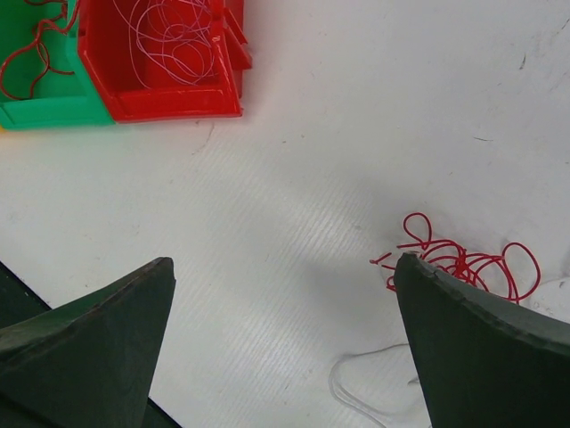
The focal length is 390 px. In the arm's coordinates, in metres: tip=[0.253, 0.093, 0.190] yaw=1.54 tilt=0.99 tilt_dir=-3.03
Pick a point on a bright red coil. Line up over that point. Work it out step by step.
Bright red coil: pixel (443, 253)
Where the gripper would land: (332, 257)
Offset right in the picture ≈ 0.088 m
Offset up in the picture ≈ 0.003 m
Picture right, in the arm's axes = (cos(yaw), sin(yaw)) = (cos(1.54), sin(1.54)) = (0.031, 1.000)
Picture up, in the arm's axes = (-sin(yaw), cos(yaw)) = (-1.000, 0.031)
Move = offset right × picture right + offset up × picture up = 0.088 × (0.031, 1.000) + 0.003 × (-1.000, 0.031) = (0.000, 0.088) m
Goal = tip + move = (0.253, 0.093) + (0.000, 0.088) = (0.253, 0.181) m
Distance to move = √(0.000² + 0.088²) = 0.088 m
Lined up to begin with (within 0.02 m)? 0.088 ≥ 0.02, so no
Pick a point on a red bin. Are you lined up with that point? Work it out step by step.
Red bin: pixel (157, 42)
Where the gripper would land: (332, 257)
Offset right in the picture ≈ -0.162 m
Offset up in the picture ≈ 0.206 m
Picture right, in the arm's axes = (cos(yaw), sin(yaw)) = (cos(1.54), sin(1.54)) = (0.031, 1.000)
Picture up, in the arm's axes = (-sin(yaw), cos(yaw)) = (-1.000, 0.031)
Move = offset right × picture right + offset up × picture up = -0.162 × (0.031, 1.000) + 0.206 × (-1.000, 0.031) = (-0.211, -0.156) m
Goal = tip + move = (0.253, 0.093) + (-0.211, -0.156) = (0.042, -0.063) m
Distance to move = √((-0.211)² + (-0.156)²) = 0.262 m
Lined up (within 0.02 m)? 0.262 ≥ 0.02, so no
